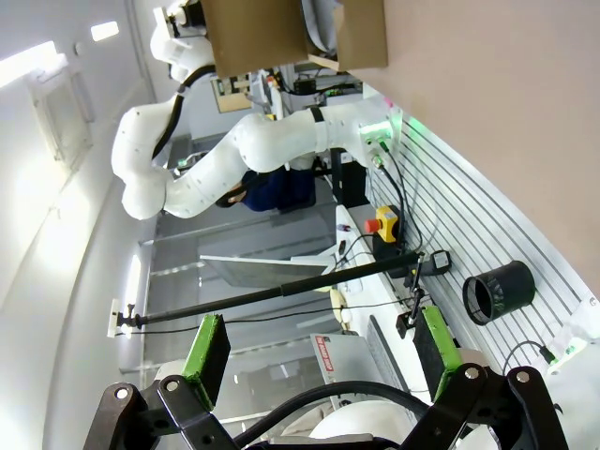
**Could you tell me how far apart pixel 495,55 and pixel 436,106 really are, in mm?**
136

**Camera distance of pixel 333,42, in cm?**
53.8

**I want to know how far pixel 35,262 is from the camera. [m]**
1.734

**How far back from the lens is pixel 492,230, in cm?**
53.8

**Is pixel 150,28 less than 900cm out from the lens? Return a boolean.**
true

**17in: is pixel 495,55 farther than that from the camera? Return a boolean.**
false

